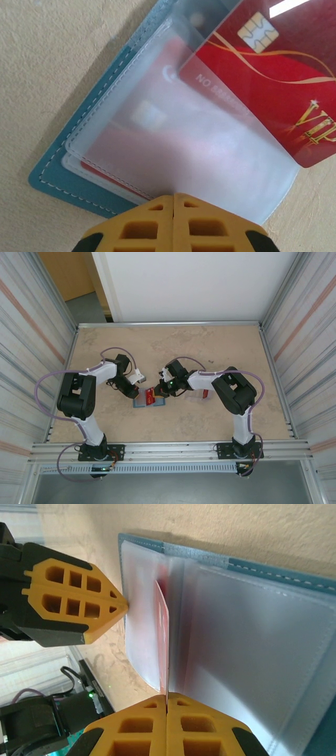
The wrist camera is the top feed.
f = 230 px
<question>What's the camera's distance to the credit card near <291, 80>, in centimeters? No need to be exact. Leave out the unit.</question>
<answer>8</answer>
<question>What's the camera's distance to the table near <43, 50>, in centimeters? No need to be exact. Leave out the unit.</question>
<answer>7</answer>
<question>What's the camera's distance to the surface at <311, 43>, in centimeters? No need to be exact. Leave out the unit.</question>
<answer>7</answer>
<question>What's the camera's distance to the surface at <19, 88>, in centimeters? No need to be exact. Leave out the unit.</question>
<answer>7</answer>
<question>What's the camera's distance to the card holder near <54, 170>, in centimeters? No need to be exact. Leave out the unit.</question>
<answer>8</answer>
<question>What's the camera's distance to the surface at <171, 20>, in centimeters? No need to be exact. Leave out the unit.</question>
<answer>8</answer>
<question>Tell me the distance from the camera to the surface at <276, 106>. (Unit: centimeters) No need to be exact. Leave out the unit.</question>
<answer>9</answer>
